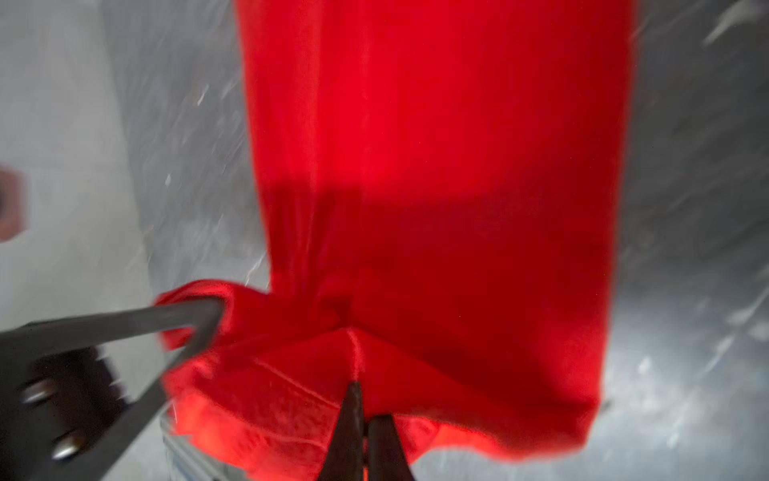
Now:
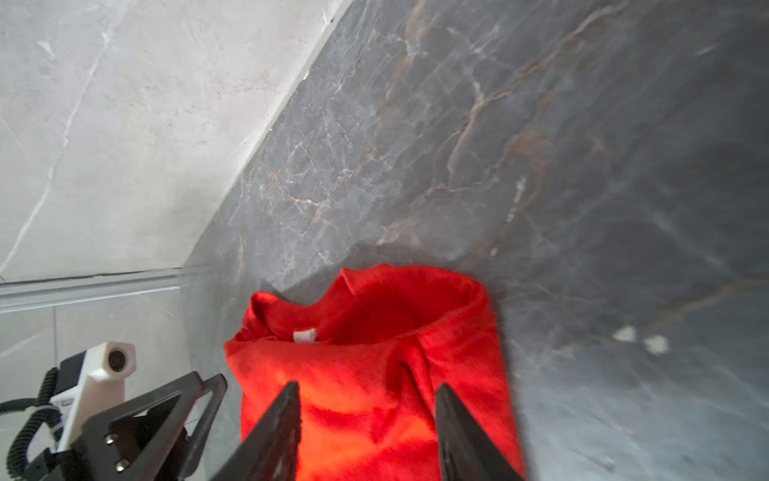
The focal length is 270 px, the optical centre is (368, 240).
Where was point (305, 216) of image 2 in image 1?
out of view
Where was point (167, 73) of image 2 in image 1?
out of view
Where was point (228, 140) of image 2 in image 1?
out of view
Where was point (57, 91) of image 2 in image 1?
out of view
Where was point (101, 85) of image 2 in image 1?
out of view
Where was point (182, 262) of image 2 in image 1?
out of view
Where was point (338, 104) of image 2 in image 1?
out of view
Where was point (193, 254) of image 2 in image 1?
out of view
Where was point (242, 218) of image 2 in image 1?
out of view
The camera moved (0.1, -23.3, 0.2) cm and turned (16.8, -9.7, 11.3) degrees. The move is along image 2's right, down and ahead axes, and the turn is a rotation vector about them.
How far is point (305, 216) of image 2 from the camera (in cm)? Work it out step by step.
In image 1: out of view, so can't triangulate
Depth: about 21.9 cm
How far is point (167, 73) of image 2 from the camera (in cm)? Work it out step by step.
In image 1: out of view, so can't triangulate
Depth: about 21.3 cm
